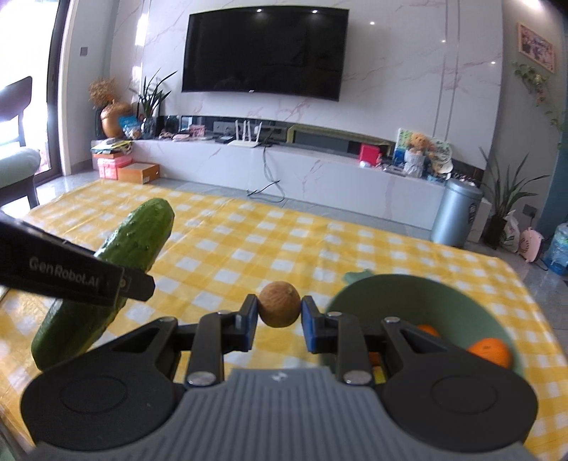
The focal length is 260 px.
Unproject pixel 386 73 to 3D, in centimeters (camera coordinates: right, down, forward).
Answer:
(72.3, -113.5, 146.4)

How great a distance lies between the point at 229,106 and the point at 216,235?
177.3cm

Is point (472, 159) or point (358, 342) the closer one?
point (358, 342)

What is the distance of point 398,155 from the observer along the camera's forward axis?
5.535 feet

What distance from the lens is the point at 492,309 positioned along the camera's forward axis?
32.4 centimetres

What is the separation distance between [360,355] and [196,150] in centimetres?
198.9

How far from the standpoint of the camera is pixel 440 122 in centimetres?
150.6

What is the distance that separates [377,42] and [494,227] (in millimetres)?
1556

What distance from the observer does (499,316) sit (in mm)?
307

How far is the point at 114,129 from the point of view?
1.94 metres

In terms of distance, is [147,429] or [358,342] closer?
[147,429]

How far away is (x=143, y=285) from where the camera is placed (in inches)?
5.27

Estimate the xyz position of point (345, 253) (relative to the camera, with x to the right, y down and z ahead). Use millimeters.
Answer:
(109, 25, 441)

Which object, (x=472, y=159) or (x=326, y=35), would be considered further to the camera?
(x=472, y=159)

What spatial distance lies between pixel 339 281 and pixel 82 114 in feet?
9.78

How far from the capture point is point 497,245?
1500 millimetres

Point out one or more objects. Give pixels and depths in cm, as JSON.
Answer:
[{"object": "small round brown fruit", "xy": [279, 303], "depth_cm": 13.5}, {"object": "pale green bowl", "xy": [408, 297], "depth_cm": 25.4}]

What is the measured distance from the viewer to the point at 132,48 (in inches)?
69.56
